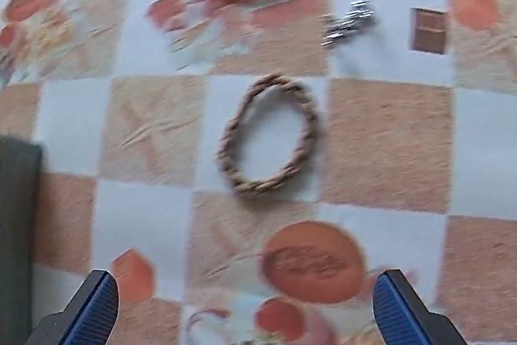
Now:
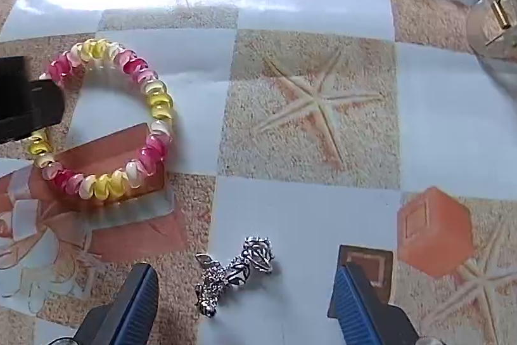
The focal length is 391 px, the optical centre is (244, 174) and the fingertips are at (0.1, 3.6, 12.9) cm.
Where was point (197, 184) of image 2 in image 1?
out of view
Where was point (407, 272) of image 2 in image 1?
[455, 25]
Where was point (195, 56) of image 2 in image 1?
out of view
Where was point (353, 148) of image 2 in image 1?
out of view
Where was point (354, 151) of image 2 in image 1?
out of view
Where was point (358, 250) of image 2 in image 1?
[423, 11]
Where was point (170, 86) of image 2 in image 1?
out of view
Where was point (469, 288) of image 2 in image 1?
[500, 39]
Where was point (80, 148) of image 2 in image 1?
out of view
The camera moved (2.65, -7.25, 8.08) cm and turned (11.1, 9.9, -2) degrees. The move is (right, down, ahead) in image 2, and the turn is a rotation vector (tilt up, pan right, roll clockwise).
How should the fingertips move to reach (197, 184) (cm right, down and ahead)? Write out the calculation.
Same point in image 1: out of view, so can't triangulate
Estimated depth ≈ 13.9 cm
Right of the camera = (x - centre x) * depth / focal length = (197 - 244) * 13.9 / 391 = -1.7 cm
Down from the camera = (y - centre y) * depth / focal length = (184 - 174) * 13.9 / 391 = 0.4 cm
From the fingertips = (right, down, depth) - fingertips = (-1.7, 0.4, 13.9) - (0.1, 3.6, 12.9) = (-1.8, -3.2, 1.0) cm
Between the fingers? no
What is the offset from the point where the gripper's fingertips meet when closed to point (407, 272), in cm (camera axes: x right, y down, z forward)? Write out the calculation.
Same point in image 1: (455, 25)
Lens distortion: too large to triangulate
Estimated depth ≈ 12.3 cm
Right of the camera ≈ 5.6 cm
Down from the camera ≈ 3.4 cm
From the fingertips = (right, down, depth) - fingertips = (5.6, 3.4, 12.3) - (0.1, 3.6, 12.9) = (5.5, -0.2, -0.6) cm
Between the fingers? no
